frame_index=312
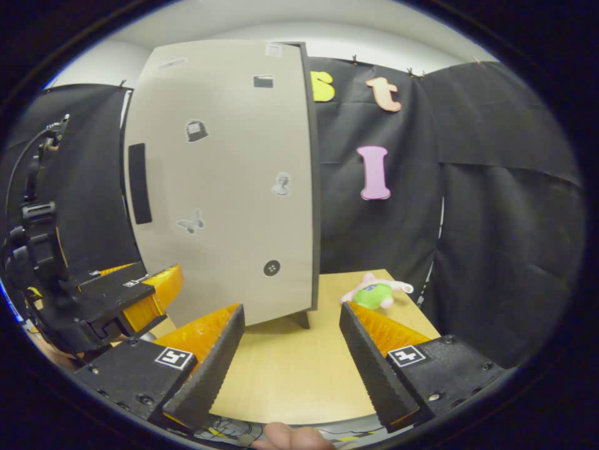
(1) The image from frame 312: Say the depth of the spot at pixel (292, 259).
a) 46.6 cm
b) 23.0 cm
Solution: a
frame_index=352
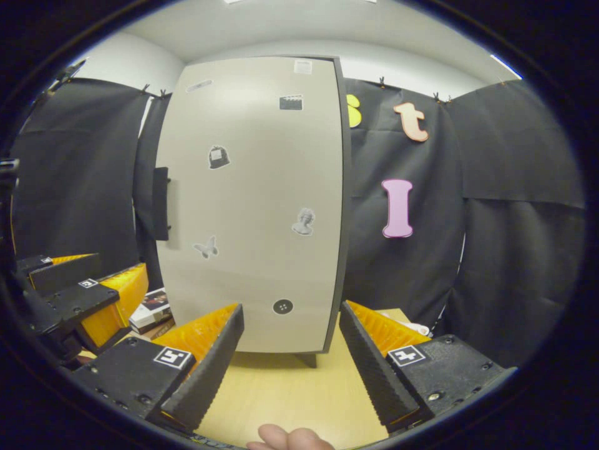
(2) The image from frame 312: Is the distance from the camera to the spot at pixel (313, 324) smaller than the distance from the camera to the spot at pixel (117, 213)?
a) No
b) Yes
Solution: b
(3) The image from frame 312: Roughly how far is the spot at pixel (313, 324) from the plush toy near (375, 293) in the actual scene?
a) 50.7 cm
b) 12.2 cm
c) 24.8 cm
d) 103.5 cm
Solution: c
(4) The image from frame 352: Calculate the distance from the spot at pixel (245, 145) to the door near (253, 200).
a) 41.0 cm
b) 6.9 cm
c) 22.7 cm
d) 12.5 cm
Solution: d
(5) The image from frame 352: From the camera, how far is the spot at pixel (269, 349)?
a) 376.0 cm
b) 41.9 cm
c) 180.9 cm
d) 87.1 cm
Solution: b
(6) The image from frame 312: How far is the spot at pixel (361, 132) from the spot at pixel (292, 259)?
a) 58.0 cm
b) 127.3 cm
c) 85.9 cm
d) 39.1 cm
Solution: c
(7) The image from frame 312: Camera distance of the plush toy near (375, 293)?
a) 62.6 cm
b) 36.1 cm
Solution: a
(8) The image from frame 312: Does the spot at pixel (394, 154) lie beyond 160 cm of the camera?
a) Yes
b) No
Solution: b
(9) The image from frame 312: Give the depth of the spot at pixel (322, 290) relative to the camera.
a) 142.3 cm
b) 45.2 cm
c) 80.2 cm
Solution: c
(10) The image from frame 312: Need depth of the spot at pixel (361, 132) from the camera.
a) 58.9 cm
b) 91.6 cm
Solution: b
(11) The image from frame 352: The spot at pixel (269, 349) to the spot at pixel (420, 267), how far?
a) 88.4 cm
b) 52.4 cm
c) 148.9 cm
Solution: a
